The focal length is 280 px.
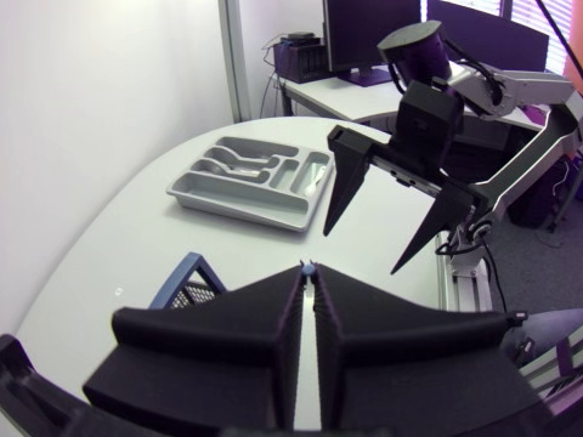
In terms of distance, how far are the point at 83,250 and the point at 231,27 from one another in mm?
829

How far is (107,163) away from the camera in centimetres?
69.2

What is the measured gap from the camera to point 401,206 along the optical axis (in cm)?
60.6

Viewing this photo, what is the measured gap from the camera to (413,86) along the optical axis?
0.180 m

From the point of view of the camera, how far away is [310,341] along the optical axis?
0.408 m

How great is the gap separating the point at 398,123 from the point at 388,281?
1.123 feet

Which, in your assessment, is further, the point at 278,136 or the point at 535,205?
the point at 535,205

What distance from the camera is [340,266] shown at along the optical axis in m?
0.508

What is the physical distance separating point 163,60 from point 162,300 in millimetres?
916

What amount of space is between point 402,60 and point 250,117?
35.55 inches

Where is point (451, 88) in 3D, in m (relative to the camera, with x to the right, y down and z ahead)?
(0.147, -0.119, 0.202)

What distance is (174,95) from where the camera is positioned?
2.990 ft

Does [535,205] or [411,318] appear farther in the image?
[535,205]

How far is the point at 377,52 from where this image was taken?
45.44 inches

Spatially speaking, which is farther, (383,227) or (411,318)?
(383,227)

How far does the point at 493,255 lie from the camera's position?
1253 millimetres

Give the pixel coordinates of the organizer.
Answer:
(253,182)

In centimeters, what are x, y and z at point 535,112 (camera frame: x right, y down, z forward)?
(139.6, -58.4, 102.5)
